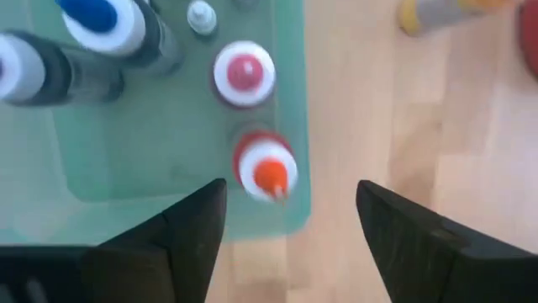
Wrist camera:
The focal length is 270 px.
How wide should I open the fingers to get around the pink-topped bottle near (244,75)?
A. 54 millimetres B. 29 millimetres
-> B.
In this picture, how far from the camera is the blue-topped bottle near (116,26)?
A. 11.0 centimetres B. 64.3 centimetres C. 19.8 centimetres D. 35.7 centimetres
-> A.
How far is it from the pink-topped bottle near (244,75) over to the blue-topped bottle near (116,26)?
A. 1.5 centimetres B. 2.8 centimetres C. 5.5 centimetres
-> C.
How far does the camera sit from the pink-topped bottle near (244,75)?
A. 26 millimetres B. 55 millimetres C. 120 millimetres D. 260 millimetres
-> C.
